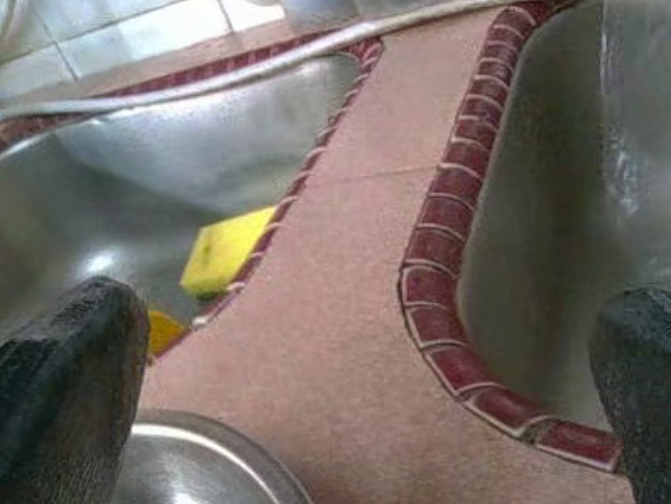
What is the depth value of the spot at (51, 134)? Depth: 58.7 centimetres.
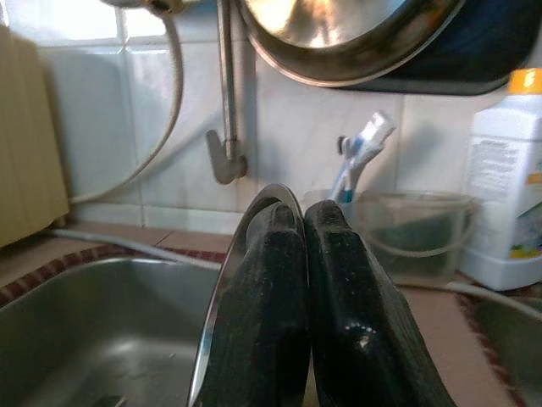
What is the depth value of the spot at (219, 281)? Depth: 21.1 centimetres.
